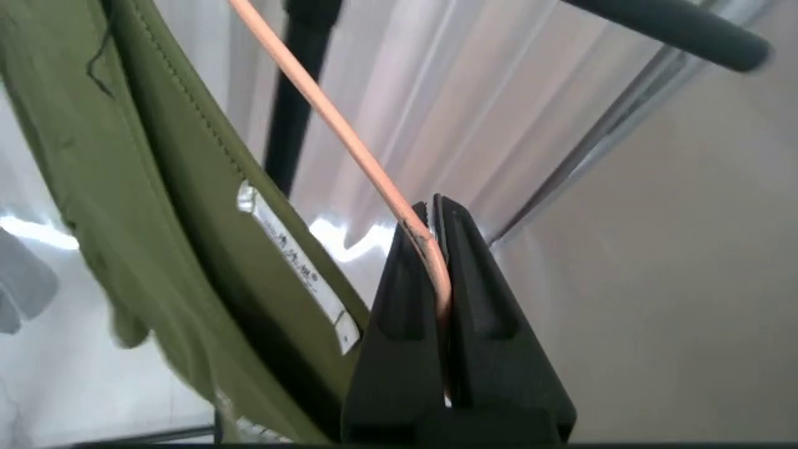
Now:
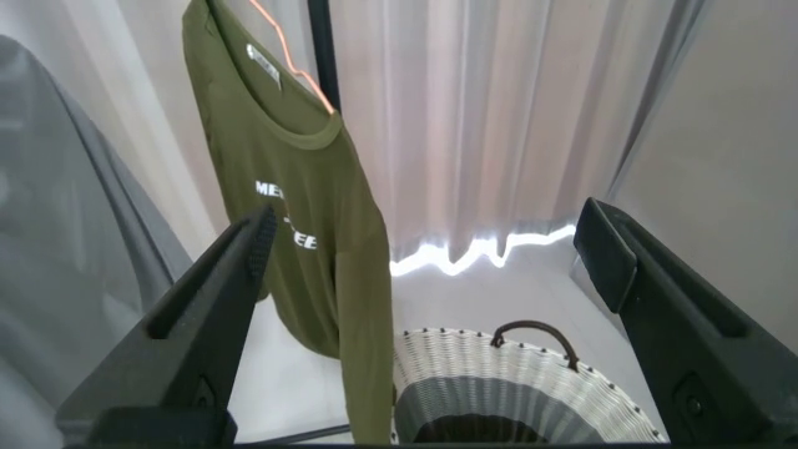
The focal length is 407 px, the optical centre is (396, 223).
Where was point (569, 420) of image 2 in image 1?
out of view
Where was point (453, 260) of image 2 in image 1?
[347, 245]
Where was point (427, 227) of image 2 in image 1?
[328, 204]
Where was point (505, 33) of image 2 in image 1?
[482, 38]
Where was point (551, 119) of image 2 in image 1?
[490, 136]
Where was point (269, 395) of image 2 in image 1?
[97, 383]
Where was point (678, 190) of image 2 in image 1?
[579, 251]
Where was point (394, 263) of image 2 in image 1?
hidden
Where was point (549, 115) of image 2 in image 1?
[490, 132]
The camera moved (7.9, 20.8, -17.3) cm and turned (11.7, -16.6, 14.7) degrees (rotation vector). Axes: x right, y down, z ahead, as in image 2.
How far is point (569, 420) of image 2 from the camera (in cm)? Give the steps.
Same point in image 1: out of view, so can't triangulate
Depth by eye ≈ 78.9 cm
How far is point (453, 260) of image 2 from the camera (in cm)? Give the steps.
Same point in image 1: (347, 245)
Lens distortion: small
Without the rotation = (347, 245) rotated by (-11.7, 16.6, -14.7) degrees = (484, 328)
Disparity in y = 328 - 260 = 68 px
Pixels from centre = 328 - 223 = 105 px
Depth = (focal length × move down - pixels from centre × move ahead) / disparity = (407 × 20.8 - 105 × (-17.3)) / 68 = (8465.6 - (-1816.5)) / 68 = 10282.1 / 68 = 151.2 cm
